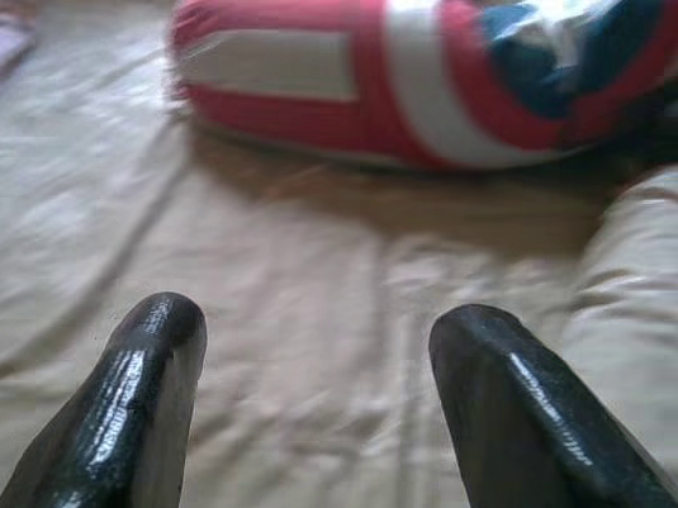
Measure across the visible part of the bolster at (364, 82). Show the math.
Actual size ≈ 58.6 cm
Edges: (179, 82), (668, 82)
Apparent size = 668 - 179 = 489 px
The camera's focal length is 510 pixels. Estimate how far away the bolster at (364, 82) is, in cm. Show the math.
Depth = focal length * actual size / apparent size = 510 * 58.6 / 489 = 61.1 cm
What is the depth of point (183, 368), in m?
0.082
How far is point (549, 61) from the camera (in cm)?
56.6
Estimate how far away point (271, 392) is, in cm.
41.8
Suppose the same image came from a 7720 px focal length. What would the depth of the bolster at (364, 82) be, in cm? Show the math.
Depth = focal length * actual size / apparent size = 7720 * 58.6 / 489 = 925.1 cm
